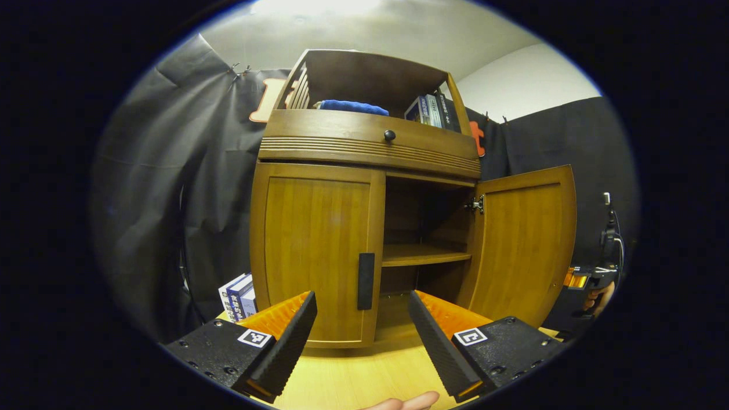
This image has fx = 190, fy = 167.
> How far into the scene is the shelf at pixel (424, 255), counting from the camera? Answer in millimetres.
Looks like 434 mm.
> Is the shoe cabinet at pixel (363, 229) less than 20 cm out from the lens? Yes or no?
no
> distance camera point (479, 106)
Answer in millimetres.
Depth: 1198 mm.
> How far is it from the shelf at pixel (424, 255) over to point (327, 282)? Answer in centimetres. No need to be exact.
approx 25 cm
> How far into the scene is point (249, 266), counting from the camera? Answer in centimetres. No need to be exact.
I'd estimate 62 cm.
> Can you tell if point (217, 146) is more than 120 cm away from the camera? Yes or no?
no
